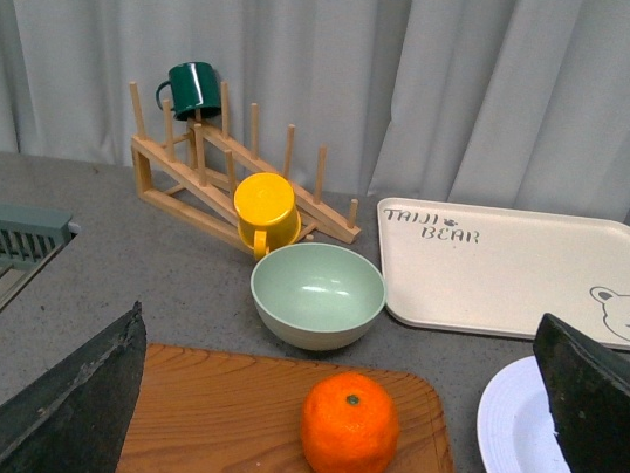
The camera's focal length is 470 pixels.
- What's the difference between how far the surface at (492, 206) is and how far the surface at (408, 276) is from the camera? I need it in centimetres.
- Approximately 15.7 cm.
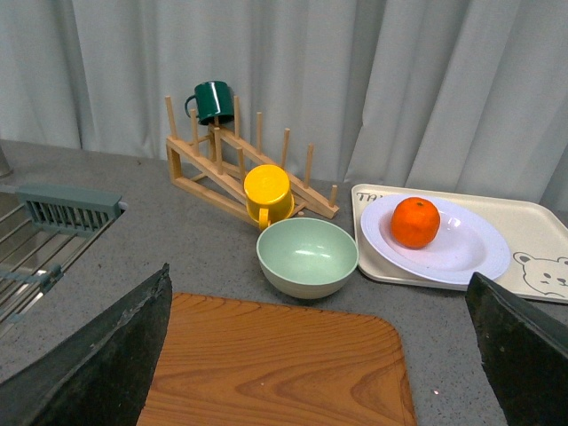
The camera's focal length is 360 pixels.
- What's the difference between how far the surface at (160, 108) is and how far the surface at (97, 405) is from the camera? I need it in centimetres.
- Approximately 68.0 cm.
